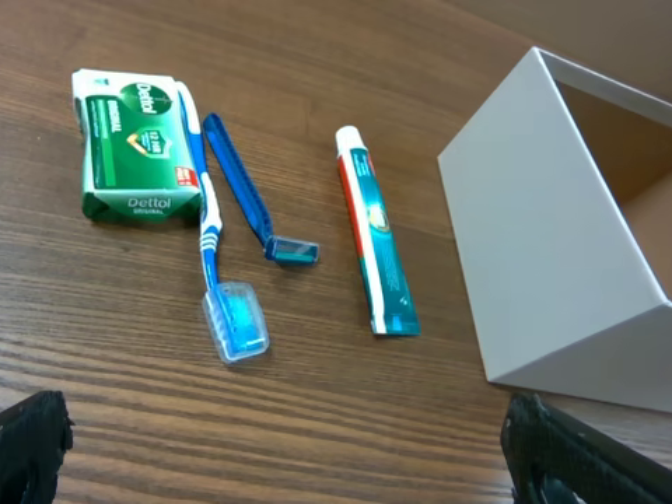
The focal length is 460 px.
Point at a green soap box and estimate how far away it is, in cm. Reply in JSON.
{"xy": [139, 174], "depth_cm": 21.7}
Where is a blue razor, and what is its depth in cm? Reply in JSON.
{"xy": [289, 251], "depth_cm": 24.6}
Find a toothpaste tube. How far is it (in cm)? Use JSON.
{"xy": [394, 317], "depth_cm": 24.7}
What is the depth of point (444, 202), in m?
0.34
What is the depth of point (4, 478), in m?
0.07
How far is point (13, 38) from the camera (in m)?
0.27
